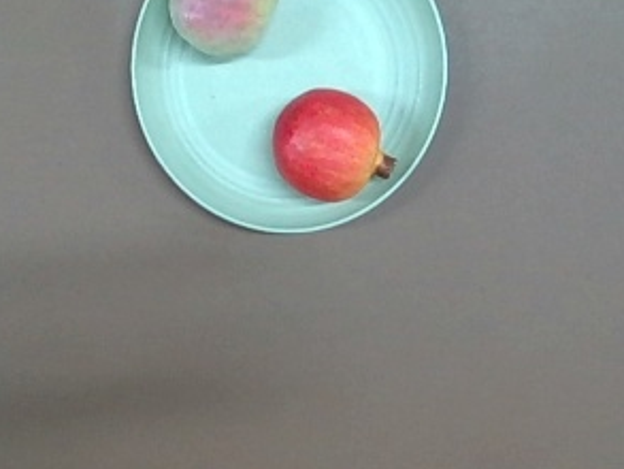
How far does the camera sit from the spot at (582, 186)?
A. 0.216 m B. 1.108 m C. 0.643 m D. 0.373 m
C

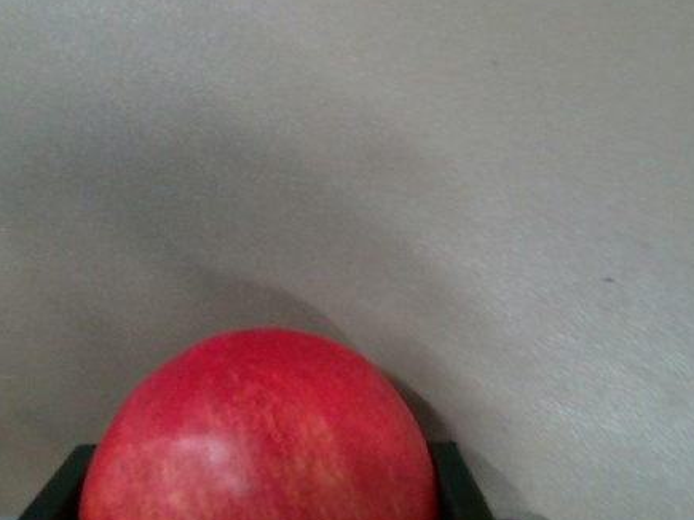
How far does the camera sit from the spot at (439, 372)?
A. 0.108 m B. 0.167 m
B

